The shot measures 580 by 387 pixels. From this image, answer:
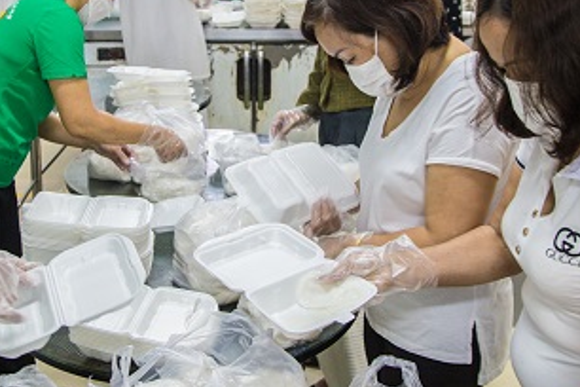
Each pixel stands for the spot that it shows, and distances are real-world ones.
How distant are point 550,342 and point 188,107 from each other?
189 centimetres

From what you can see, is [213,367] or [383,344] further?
[383,344]

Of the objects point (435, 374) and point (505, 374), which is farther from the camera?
point (505, 374)

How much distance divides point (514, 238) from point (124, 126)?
45.6 inches

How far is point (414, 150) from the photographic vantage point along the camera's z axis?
5.09 ft

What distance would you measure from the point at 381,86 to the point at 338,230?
0.40 metres

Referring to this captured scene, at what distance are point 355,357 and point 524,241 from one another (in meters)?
1.28

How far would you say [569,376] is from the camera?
47.8 inches

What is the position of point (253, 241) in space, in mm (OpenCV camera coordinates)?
(-81, 101, 1711)

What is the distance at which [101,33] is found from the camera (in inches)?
168

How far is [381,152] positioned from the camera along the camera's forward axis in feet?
5.38

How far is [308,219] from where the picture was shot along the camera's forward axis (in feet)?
6.09

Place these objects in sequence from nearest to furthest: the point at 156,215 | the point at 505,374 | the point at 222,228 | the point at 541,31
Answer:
1. the point at 541,31
2. the point at 222,228
3. the point at 156,215
4. the point at 505,374

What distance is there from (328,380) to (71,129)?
114 centimetres

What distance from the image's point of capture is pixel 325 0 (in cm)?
160

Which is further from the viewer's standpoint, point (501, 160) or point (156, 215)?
point (156, 215)

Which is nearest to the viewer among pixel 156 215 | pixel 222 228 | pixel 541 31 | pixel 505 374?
pixel 541 31

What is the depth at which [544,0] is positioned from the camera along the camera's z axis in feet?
3.36

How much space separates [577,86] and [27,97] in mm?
1409

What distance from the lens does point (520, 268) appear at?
137cm

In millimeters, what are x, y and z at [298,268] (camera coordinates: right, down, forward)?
(15, 144, 1573)

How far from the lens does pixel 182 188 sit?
7.35 ft

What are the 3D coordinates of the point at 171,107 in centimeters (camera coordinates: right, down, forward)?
(-43, -31, 283)
